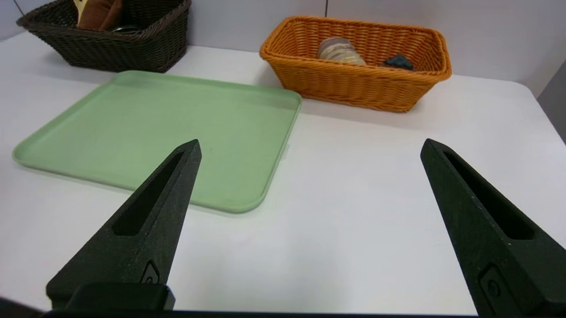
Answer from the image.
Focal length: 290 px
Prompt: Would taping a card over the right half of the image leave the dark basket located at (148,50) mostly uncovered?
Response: Yes.

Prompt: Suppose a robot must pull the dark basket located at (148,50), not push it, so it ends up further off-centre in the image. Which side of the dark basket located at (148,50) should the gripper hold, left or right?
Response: Left.

